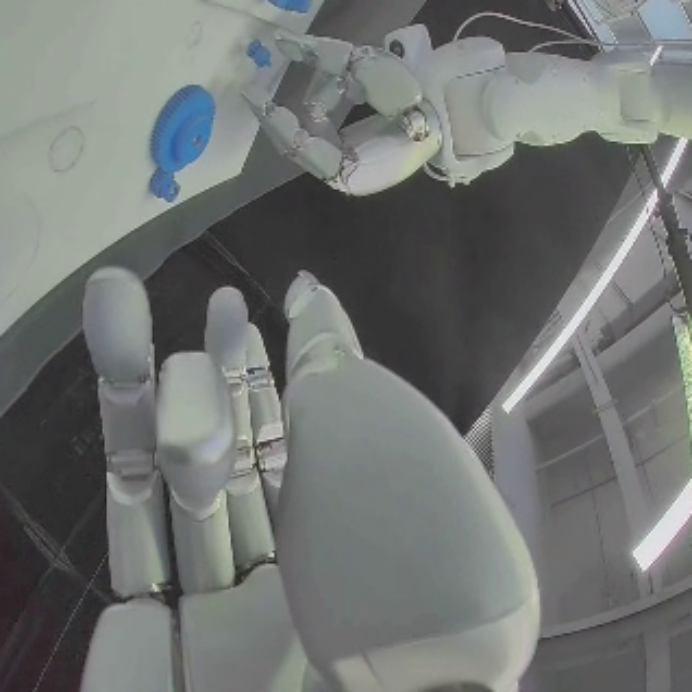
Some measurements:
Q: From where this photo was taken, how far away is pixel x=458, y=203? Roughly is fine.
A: around 85 centimeters
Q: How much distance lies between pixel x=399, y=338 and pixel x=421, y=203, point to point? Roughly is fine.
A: around 41 centimeters
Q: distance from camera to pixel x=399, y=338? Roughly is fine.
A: around 110 centimeters
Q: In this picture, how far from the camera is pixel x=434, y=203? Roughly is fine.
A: around 86 centimeters
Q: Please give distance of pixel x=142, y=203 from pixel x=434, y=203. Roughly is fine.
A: around 83 centimeters
